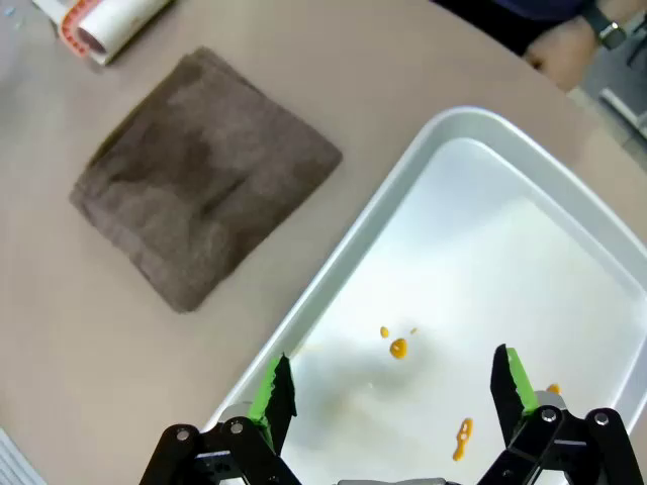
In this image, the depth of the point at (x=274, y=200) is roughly 25.1 centimetres.
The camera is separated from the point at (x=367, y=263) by 24.8 centimetres.
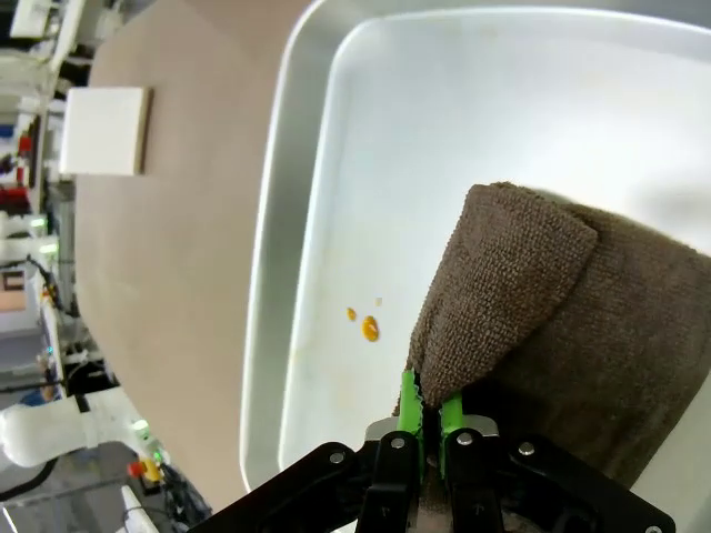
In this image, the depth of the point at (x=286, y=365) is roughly 25.7 centimetres.
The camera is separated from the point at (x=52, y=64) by 129.3 centimetres.
